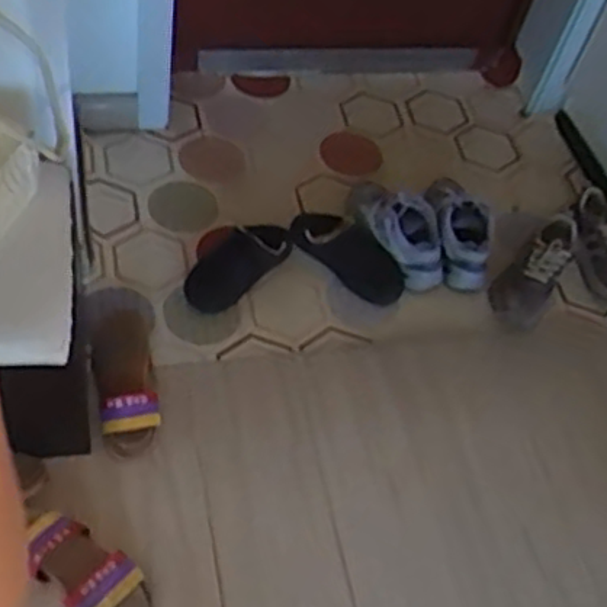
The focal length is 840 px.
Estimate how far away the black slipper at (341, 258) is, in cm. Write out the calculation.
Edge pixels: (301, 213), (400, 296)
Actual span across the view ≈ 25.6 cm
Span in pixels = sqrt((400 - 301)^2 + (296 - 213)^2) = 129 px
Distance from the camera = focal length * actual span / span in pixels = 840 * 25.6 / 129 = 166.7 cm
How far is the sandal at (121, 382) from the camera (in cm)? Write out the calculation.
Edge pixels: (113, 311), (134, 455)
Actual span across the view ≈ 25.2 cm
Span in pixels = sqrt((134 - 113)^2 + (455 - 311)^2) = 146 px
Distance from the camera = focal length * actual span / span in pixels = 840 * 25.2 / 146 = 145.0 cm
